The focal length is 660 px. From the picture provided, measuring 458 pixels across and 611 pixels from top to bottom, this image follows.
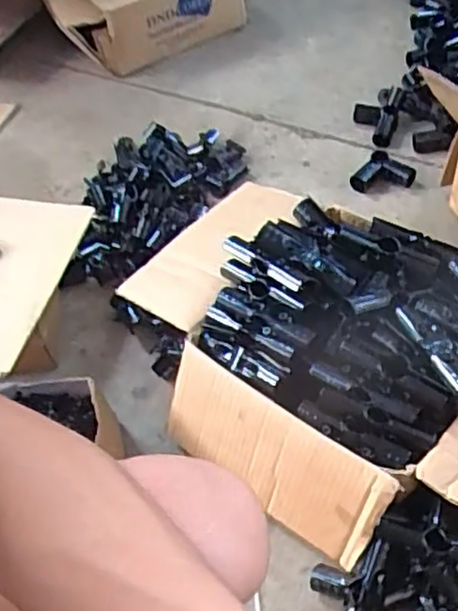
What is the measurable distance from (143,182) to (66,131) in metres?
0.300

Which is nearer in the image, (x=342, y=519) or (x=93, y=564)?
(x=93, y=564)

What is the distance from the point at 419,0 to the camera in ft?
5.092

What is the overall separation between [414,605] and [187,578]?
1.618 feet

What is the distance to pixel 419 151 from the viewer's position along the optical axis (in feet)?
3.931

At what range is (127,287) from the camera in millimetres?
876

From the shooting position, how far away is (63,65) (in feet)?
5.078

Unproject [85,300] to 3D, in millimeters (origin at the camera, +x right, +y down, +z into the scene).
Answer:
(-214, -2, 1047)

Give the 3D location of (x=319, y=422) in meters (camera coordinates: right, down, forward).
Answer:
(0.098, 0.128, 0.699)

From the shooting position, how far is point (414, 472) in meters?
0.649

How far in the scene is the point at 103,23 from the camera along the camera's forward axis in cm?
136.2

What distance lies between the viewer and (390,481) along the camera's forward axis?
648 mm

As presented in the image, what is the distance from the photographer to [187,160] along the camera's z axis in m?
1.173

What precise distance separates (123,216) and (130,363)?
27.7 cm

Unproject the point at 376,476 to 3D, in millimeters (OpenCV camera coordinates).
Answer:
(152, 177, 655)

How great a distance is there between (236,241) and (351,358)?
21.7 cm

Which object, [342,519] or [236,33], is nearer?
[342,519]

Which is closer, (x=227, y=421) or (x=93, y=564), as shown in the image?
(x=93, y=564)

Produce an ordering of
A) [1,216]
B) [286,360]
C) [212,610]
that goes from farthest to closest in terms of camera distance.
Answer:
[1,216]
[286,360]
[212,610]

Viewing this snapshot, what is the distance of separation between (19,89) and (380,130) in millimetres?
751

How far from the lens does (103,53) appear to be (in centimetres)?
140.3

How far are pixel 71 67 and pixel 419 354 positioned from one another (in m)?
1.127

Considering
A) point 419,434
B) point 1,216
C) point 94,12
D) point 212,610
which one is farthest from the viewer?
point 94,12
